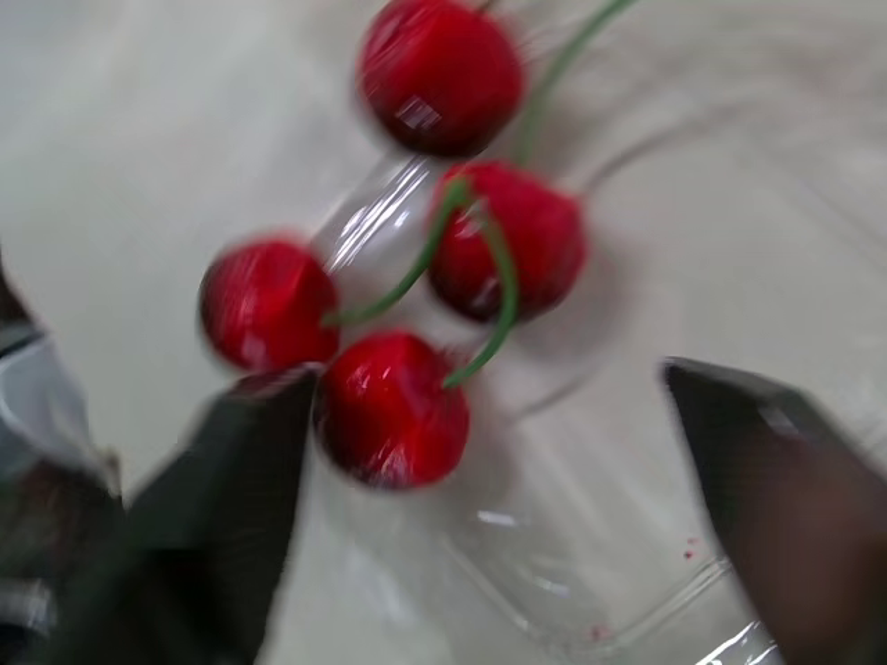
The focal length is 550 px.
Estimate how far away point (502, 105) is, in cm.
10.9
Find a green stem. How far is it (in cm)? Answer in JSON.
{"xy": [491, 229], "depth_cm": 9.6}
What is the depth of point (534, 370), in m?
0.111
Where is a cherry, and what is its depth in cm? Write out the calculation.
Pixel: (438, 68)
Edges: (358, 78), (523, 78)
Size in the image = 523 - 358 = 165 px
Actual size ≈ 3.3 cm
Distance = focal length × actual size / size in the image = 550 × 3.3 / 165 = 11.0 cm
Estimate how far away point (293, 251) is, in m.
0.114
